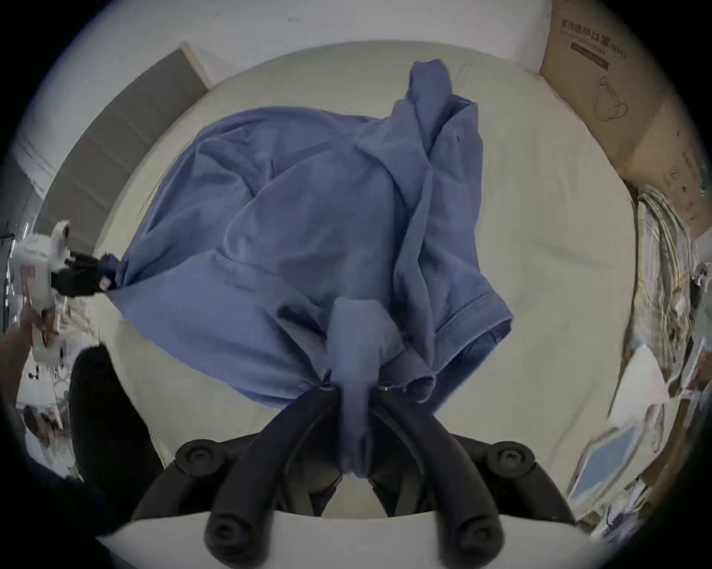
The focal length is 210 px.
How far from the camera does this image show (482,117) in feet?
0.634

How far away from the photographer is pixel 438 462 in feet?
0.146
